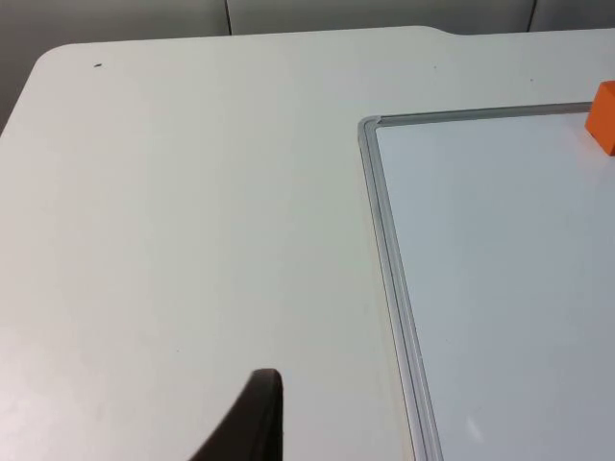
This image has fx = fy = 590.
In terms of distance to the camera, which is greater: the spot at column 277, row 36 or the spot at column 564, row 409? -> spot at column 277, row 36
Need the closer of the spot at column 203, row 17 and the spot at column 112, row 383 to the camera. -> spot at column 112, row 383
What distance separates the spot at column 477, row 48 from the spot at column 349, row 204, in centimeters? Digits only. -> 31.2
How much extra distance from the camera does the spot at column 477, row 48 have compared with the spot at column 569, row 424, in centimeters? Digits only. -> 32.1
how far away is the spot at column 564, row 409 from the spot at column 569, row 424
In centimeters, please. Digits only. -> 1.0
Estimate depth: the spot at column 349, row 204. In centimeters, please. Digits only. -> 53.1
Taking depth into account, what's the distance between the spot at column 277, row 36 and the spot at column 203, row 17, in centimeters? Digits only. -> 12.2
